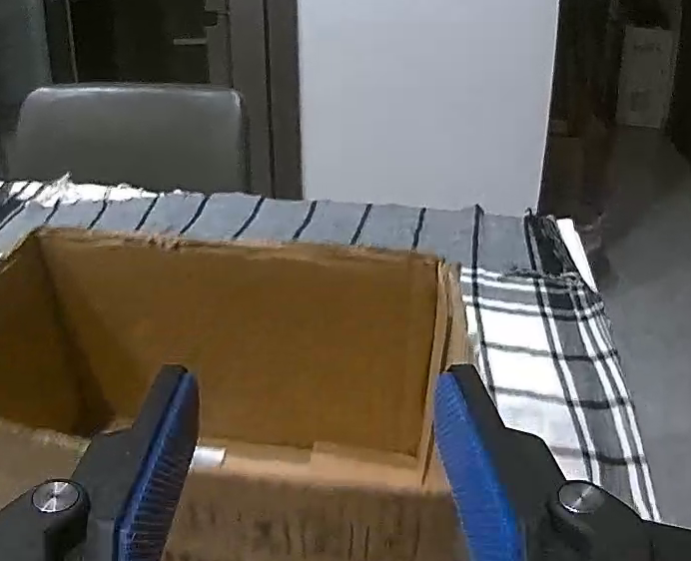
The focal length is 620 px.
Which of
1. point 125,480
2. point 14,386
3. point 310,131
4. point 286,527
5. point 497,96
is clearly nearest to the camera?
point 125,480

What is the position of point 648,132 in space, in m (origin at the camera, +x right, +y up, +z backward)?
(1.758, 0.811, -3.172)

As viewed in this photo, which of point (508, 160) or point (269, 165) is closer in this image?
point (508, 160)

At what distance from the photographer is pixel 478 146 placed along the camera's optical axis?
1414 mm

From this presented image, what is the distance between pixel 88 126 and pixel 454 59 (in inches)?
33.87

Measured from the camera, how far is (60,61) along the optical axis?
154.3cm

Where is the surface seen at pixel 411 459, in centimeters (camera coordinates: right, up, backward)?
(4.1, -11.1, -36.9)

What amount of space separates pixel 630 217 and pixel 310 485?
2.397m

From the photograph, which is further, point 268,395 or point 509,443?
point 268,395

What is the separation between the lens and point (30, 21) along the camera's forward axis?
1505 millimetres

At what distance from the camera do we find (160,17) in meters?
3.210

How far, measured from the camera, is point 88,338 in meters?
0.353

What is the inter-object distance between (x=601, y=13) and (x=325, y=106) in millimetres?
2578

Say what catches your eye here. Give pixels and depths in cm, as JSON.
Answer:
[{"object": "checked black-and-white cloth", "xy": [547, 355], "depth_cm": 46.5}]

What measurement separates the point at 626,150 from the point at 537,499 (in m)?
3.250

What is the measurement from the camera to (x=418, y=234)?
2.084 ft

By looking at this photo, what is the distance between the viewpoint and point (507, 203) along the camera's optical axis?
1.480 m

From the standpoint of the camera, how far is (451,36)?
4.203 feet
